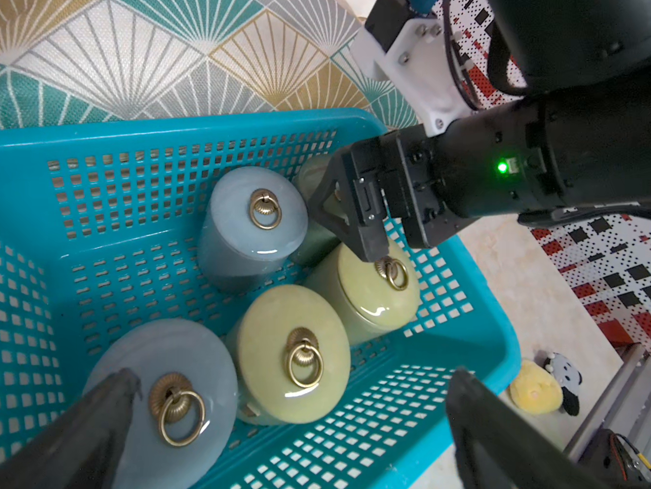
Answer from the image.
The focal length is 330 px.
1. Along the gripper's pointing direction, how far is the fingertip plane from the basket at (x=143, y=129)?
[A] 46.6 cm [B] 16.7 cm [C] 10.0 cm [D] 27.9 cm
B
2. In which lateral direction, left or right, does the basket at (x=143, y=129) sit relative to the gripper?
[A] right [B] left
B
